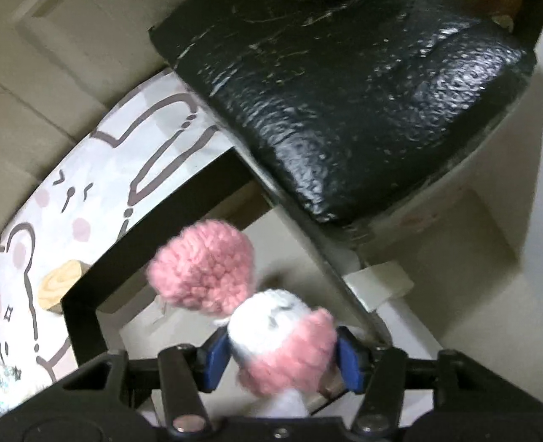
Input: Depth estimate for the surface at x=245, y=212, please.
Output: 26.9 centimetres
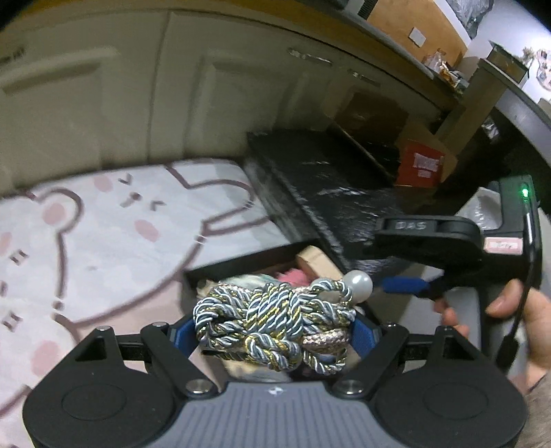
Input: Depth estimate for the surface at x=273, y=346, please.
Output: 11.0 centimetres
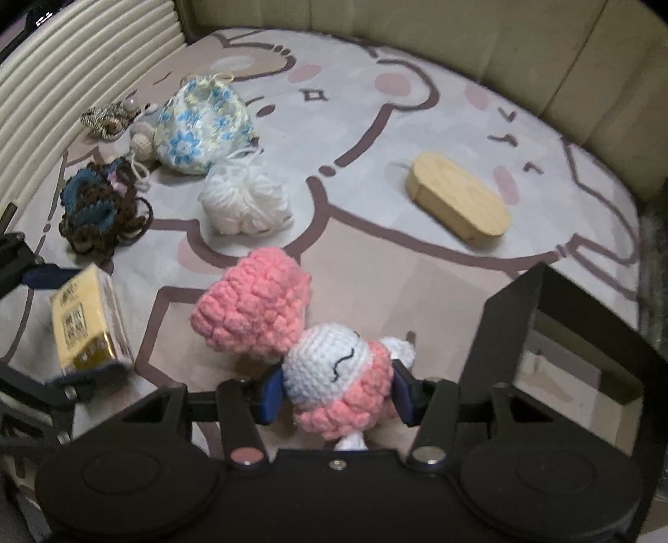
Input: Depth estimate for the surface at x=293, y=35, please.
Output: 33.1 centimetres
